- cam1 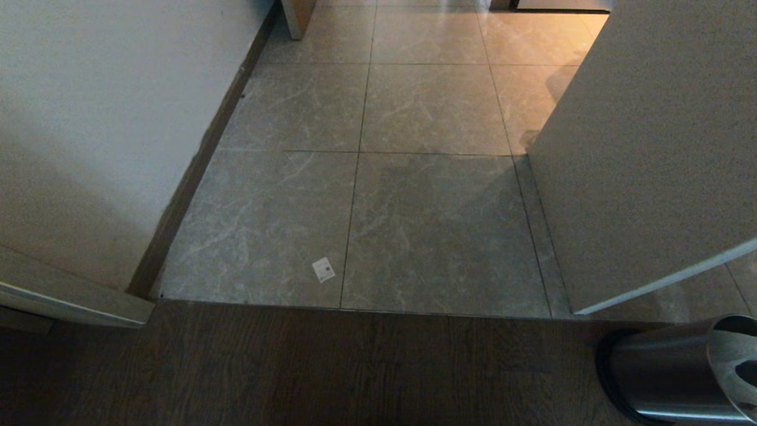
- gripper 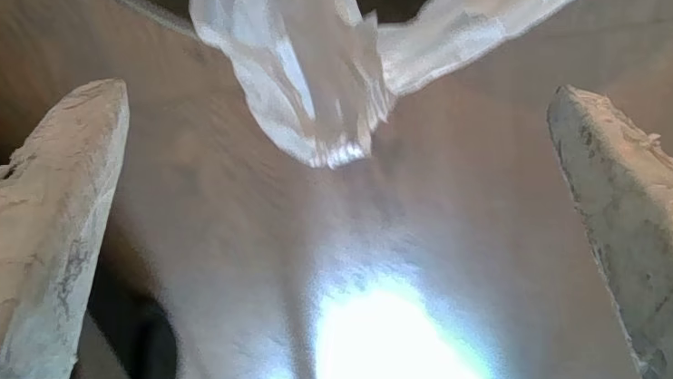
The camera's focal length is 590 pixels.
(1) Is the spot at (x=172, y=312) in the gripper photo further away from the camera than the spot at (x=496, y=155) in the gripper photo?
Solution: Yes
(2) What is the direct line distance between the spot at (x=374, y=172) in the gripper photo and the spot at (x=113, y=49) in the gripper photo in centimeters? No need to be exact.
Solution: About 30 cm
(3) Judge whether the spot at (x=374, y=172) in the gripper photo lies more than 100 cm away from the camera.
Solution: No
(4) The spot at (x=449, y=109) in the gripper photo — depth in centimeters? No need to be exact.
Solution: About 60 cm
